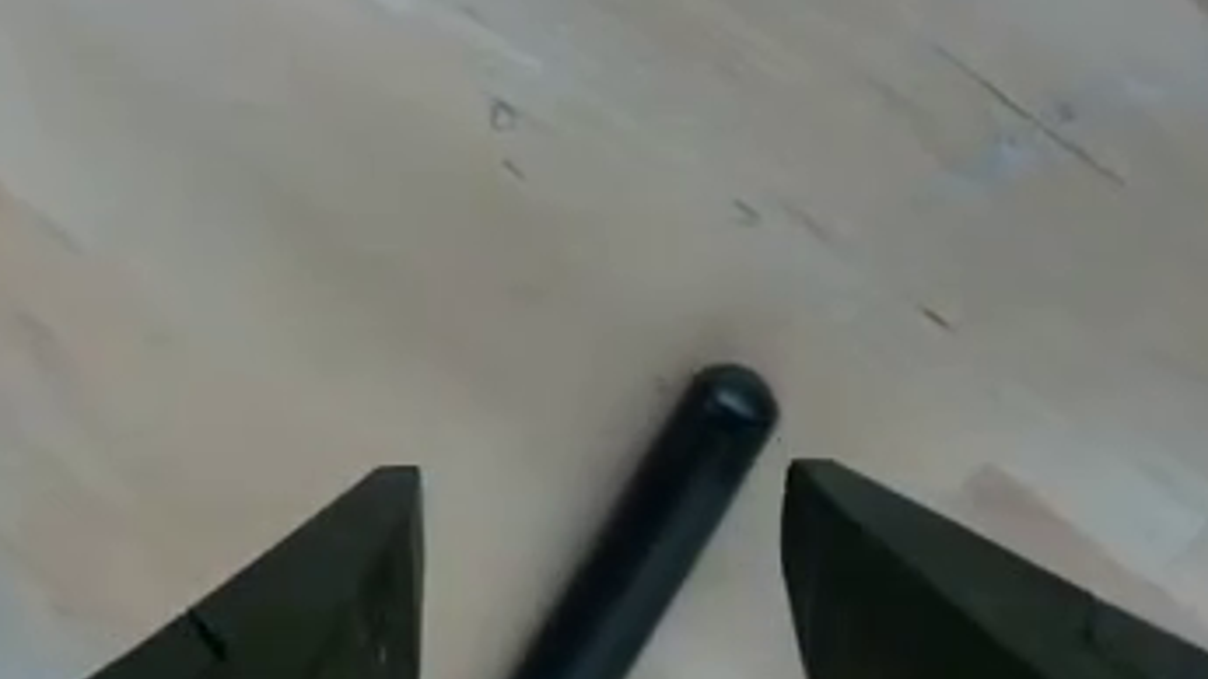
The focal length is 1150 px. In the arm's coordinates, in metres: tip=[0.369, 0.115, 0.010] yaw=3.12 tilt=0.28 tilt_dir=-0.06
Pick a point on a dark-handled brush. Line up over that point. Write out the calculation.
Dark-handled brush: pixel (596, 635)
Where the gripper would land: (642, 492)
Offset right in the picture ≈ -0.005 m
Offset up in the picture ≈ -0.017 m
Picture right, in the arm's axes = (cos(yaw), sin(yaw)) = (cos(3.12), sin(3.12)) = (-1.000, 0.022)
Picture up, in the arm's axes = (-sin(yaw), cos(yaw)) = (-0.022, -1.000)
Move = offset right * picture right + offset up * picture up = -0.005 * (-1.000, 0.022) + (-0.017) * (-0.022, -1.000) = (0.005, 0.017) m
New position = tip + move = (0.369, 0.115) + (0.005, 0.017) = (0.374, 0.132) m
Distance to move = sqrt(0.005^2 + 0.017^2) = 0.018 m
Already lined up (within 0.02 m)? 0.018 < 0.02, so yes
